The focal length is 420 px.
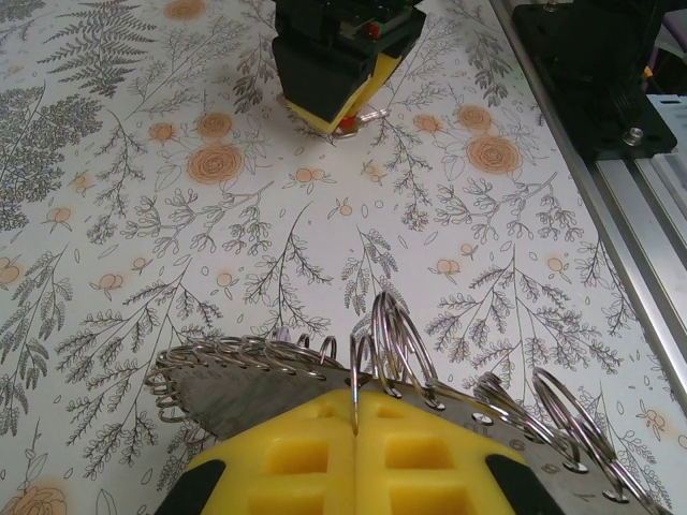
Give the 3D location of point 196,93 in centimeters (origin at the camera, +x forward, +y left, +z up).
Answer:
(34.1, 12.3, 13.5)

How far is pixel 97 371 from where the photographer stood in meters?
0.22

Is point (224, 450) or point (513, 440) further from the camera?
point (513, 440)

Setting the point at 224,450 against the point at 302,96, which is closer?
the point at 224,450

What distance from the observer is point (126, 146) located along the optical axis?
307mm

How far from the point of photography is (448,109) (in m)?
0.33

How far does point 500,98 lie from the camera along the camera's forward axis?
13.49 inches

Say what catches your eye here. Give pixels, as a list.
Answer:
- keyring [247,392]

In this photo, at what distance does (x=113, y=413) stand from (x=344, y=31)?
0.23 meters

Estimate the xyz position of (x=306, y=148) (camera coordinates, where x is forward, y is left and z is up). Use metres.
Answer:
(0.309, 0.030, 0.081)

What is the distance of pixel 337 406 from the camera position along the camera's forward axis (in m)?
0.08

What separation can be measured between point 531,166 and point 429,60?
0.463 ft

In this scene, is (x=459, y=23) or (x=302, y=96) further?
(x=459, y=23)

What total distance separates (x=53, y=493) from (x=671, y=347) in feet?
1.06

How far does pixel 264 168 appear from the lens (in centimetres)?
29.7

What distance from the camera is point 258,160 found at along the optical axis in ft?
0.99

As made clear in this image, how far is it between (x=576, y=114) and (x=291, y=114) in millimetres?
223

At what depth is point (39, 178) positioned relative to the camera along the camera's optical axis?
0.952ft
